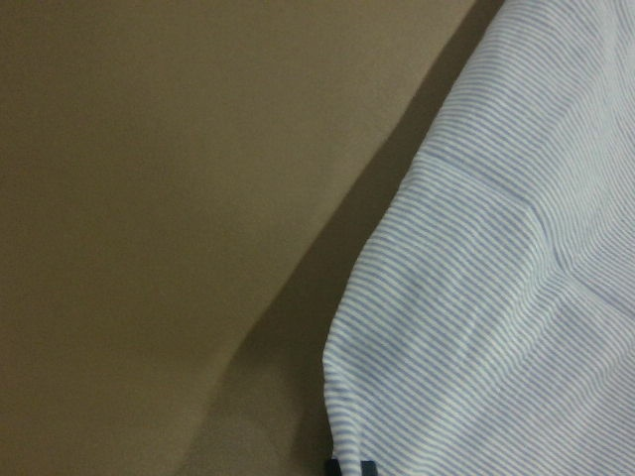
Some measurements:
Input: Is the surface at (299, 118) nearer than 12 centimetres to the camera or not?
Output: no
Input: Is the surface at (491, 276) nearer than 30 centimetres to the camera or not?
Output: yes
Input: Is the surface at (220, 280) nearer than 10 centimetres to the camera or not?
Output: no
